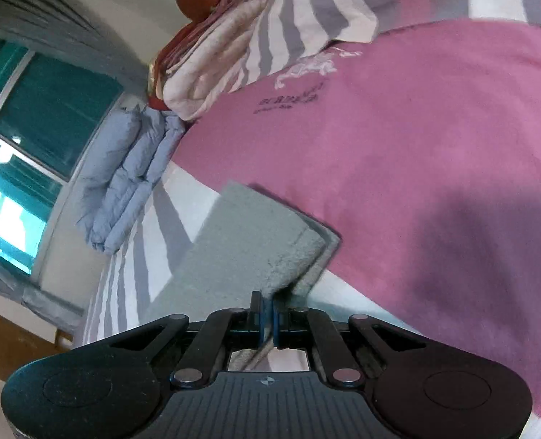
What's the camera depth reading for the point at [107, 228]? 81.4 centimetres
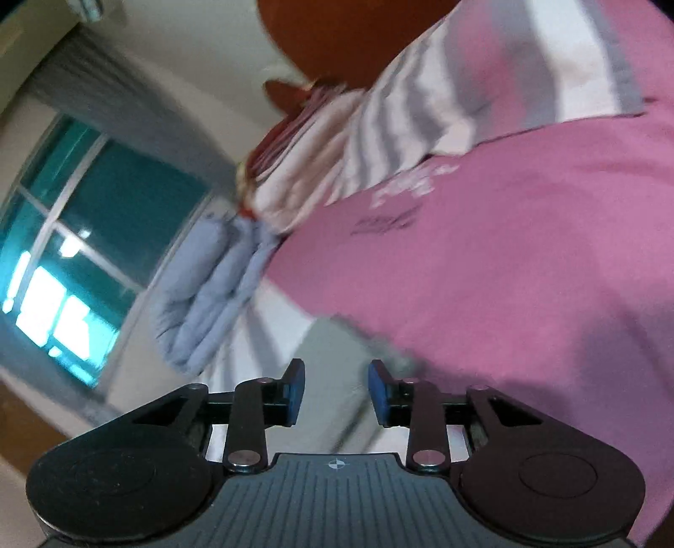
What's the camera depth reading for the point at [222, 266]? 91.9 centimetres
